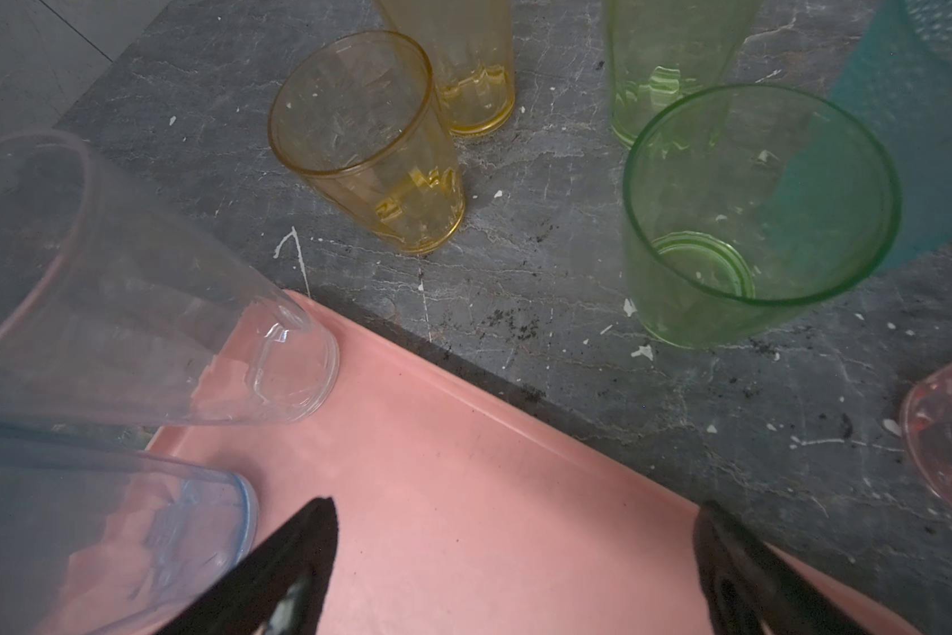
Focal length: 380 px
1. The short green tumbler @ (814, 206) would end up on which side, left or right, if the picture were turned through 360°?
right
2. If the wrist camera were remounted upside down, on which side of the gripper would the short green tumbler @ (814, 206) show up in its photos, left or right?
left
